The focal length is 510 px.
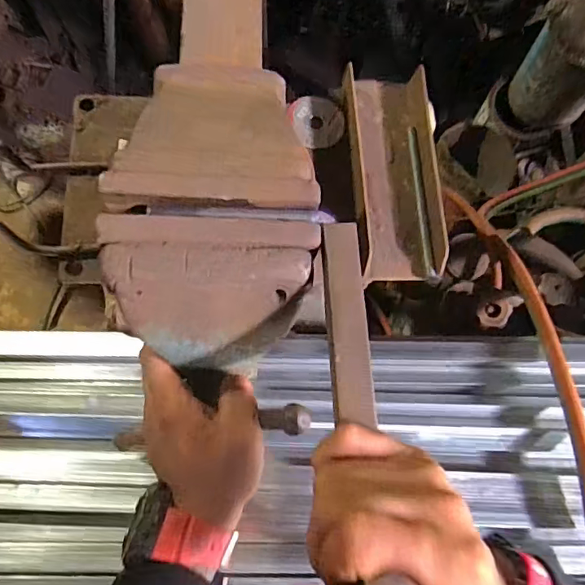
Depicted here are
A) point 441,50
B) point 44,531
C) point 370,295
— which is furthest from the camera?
point 441,50

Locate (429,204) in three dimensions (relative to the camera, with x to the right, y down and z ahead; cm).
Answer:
(13.9, -8.9, 51.5)

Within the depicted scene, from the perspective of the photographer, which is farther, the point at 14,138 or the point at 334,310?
the point at 14,138

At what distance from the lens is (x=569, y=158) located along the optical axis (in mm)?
1139

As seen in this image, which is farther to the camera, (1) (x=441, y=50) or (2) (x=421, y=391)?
(1) (x=441, y=50)

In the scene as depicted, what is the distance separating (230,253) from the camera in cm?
28.9

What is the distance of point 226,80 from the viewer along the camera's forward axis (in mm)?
379

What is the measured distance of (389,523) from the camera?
0.195 m

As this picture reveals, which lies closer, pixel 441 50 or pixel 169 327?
pixel 169 327

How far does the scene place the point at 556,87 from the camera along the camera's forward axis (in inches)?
39.94

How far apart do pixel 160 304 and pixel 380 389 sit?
1.169 ft

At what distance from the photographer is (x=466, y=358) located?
573 millimetres

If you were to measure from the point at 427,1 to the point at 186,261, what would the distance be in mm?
1171

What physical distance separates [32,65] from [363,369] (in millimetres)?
1445

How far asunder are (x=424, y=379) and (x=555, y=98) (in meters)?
0.781

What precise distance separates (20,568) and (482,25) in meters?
1.227

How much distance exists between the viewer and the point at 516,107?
3.635ft

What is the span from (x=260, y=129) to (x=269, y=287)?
0.338 feet

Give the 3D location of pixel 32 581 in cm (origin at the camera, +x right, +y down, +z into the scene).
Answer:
(-25.8, 28.7, 50.6)

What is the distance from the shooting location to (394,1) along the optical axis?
1.203 meters

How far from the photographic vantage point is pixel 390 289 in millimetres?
1010

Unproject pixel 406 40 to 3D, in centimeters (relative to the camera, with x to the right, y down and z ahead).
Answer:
(27.7, -61.5, 124.1)

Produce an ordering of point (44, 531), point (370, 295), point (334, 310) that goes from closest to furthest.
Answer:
point (334, 310), point (44, 531), point (370, 295)
